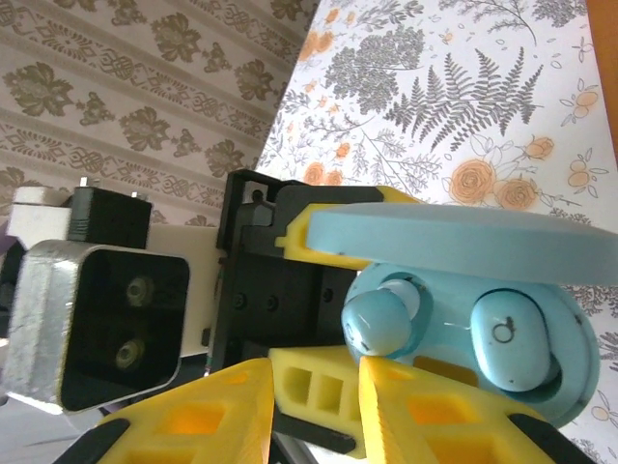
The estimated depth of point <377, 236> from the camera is 3.2 inches.
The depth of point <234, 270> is 5.4 inches.
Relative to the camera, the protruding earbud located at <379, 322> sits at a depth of 3.5 inches.
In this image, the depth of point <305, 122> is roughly 20.9 inches.
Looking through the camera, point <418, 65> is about 15.8 inches away.
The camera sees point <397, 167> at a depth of 15.5 inches.
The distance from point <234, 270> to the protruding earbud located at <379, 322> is 2.6 inches.
